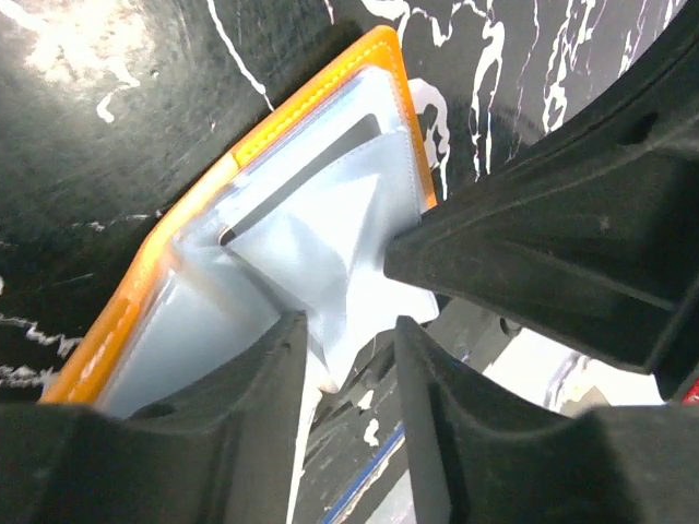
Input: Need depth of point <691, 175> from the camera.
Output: Its depth is about 11 cm.
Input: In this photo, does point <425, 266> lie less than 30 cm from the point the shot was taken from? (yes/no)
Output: yes
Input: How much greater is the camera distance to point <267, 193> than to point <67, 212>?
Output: Close to 3 cm.
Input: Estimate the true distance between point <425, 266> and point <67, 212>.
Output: I'd say 10 cm.
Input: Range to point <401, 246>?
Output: Roughly 15 cm.
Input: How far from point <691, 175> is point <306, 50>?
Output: About 10 cm apart.
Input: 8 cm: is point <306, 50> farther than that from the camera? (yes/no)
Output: yes
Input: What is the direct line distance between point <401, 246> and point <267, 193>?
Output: 5 cm
